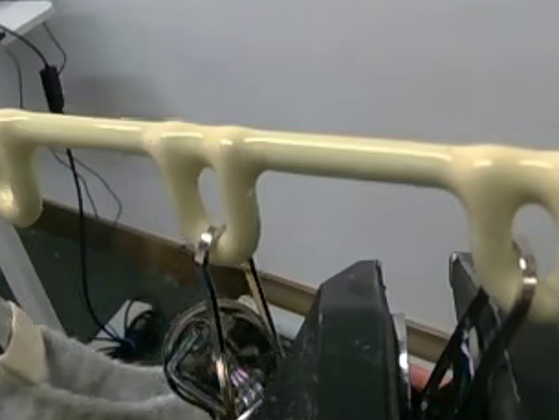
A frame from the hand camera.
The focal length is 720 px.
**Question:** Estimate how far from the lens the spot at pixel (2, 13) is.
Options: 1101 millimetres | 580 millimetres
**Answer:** 1101 millimetres

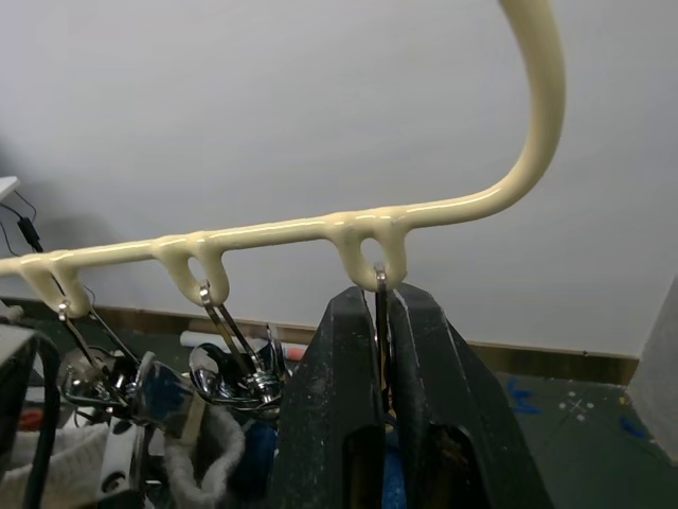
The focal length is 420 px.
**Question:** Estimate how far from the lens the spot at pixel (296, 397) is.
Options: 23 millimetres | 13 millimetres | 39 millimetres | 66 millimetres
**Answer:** 66 millimetres

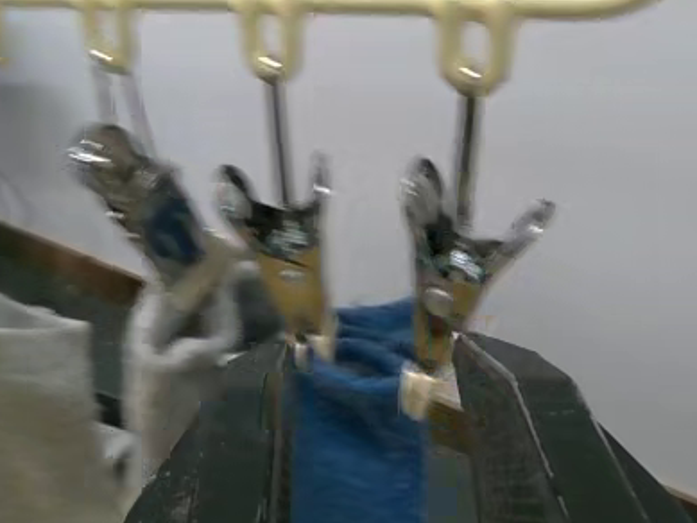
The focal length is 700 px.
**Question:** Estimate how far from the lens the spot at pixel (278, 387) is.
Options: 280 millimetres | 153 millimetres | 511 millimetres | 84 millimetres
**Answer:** 84 millimetres

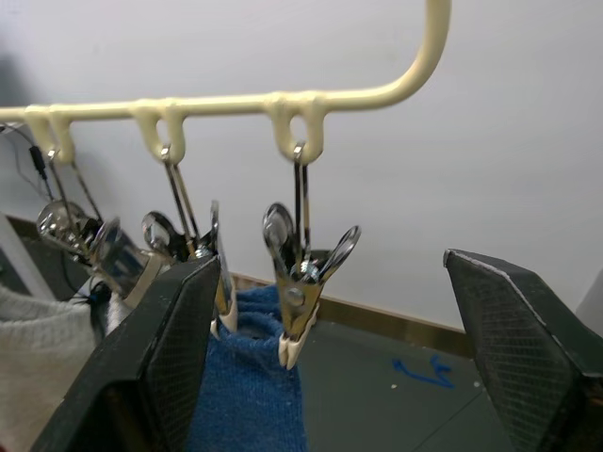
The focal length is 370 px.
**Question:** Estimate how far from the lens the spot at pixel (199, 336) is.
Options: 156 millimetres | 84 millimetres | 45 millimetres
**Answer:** 84 millimetres

